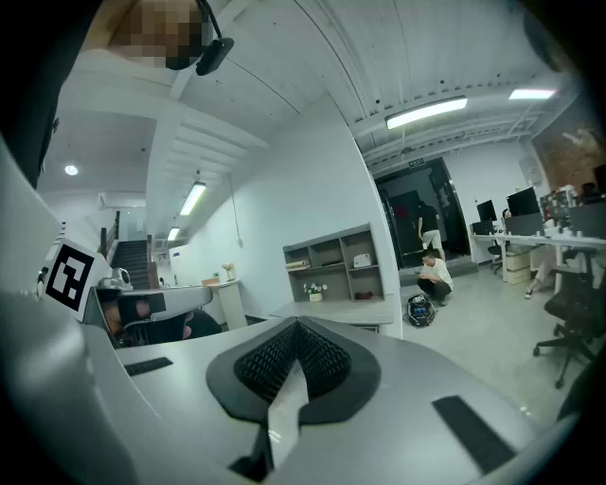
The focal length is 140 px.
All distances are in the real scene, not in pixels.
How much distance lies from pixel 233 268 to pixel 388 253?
2.224 metres

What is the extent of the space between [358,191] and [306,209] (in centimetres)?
52.5

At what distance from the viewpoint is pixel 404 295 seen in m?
2.287

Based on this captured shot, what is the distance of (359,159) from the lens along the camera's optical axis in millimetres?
1079

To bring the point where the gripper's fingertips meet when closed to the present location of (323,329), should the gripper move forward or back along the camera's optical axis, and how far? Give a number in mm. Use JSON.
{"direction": "back", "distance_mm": 18}

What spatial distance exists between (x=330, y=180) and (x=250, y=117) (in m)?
1.223

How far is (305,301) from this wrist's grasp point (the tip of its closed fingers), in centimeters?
136.5

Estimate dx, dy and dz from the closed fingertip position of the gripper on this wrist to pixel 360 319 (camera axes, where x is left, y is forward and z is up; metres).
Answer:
(-0.381, 0.681, -0.399)

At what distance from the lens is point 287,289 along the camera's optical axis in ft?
5.306

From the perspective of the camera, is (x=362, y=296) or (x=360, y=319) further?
(x=362, y=296)

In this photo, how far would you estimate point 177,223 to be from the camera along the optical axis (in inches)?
128.49

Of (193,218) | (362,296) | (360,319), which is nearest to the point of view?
(360,319)

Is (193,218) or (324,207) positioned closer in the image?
(324,207)

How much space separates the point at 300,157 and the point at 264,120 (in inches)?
27.91

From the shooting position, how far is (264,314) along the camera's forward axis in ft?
6.244

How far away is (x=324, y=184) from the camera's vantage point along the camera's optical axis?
1.276 m

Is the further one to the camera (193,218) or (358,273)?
(193,218)

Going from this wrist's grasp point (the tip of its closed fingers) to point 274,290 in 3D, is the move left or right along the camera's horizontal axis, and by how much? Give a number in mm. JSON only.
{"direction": "left", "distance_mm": 314}

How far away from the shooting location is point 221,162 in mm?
1869

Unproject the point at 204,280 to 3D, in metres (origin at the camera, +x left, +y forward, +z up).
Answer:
(1.565, 2.066, -0.566)

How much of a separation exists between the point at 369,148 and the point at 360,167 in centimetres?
180.0

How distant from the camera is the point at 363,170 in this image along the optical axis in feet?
3.524

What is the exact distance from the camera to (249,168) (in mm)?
1889

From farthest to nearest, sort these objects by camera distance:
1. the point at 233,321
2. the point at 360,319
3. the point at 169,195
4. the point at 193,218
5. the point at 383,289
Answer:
the point at 193,218
the point at 169,195
the point at 233,321
the point at 383,289
the point at 360,319

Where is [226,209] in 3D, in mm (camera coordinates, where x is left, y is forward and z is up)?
(1257, 2281, 632)

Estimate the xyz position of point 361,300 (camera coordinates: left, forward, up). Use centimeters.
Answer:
(-49.5, 105.9, -43.8)

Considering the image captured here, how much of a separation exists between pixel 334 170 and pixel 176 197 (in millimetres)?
2945
